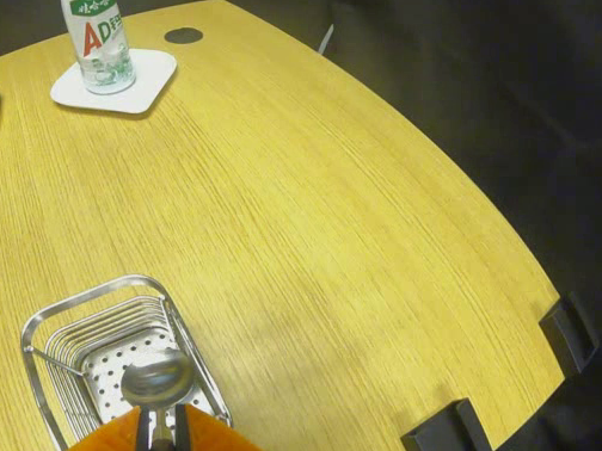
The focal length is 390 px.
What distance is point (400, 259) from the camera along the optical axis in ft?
1.038

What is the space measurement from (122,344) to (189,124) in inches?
10.20

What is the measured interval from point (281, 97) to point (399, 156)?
15.1cm

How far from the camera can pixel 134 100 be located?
38.2cm

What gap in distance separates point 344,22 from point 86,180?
655 mm

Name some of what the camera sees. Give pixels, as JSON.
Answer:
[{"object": "spoon", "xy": [158, 378]}, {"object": "wire cutlery holder", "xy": [60, 339]}]

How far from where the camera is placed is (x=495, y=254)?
1.121 ft

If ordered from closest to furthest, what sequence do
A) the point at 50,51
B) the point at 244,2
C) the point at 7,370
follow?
the point at 7,370 < the point at 50,51 < the point at 244,2

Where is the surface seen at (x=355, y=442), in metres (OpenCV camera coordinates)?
(0.048, 0.157, 0.221)

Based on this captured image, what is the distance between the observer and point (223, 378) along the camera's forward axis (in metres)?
0.232

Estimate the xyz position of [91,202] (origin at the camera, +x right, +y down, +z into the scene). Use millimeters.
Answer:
(-177, -26, 301)

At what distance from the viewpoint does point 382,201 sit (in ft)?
1.156

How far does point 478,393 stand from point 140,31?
0.665m

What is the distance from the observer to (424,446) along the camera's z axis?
0.205m

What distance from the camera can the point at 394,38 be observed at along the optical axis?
0.641 meters

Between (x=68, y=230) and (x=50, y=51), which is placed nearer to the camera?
(x=68, y=230)

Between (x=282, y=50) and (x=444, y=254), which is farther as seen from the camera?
(x=282, y=50)

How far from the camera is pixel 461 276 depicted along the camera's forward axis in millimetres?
319
